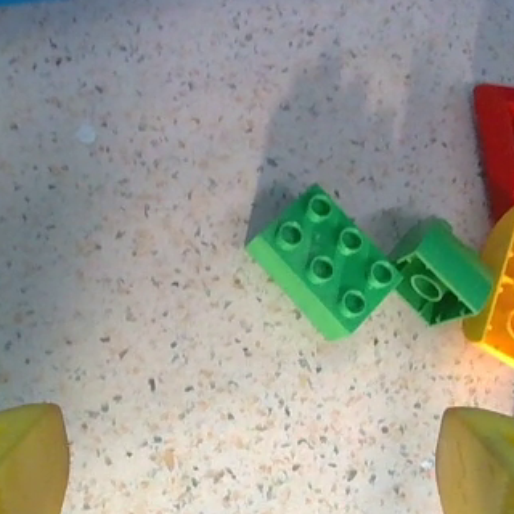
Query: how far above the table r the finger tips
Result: 125 millimeters
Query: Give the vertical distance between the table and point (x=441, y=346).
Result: 0 millimeters
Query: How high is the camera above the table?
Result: 220 millimeters
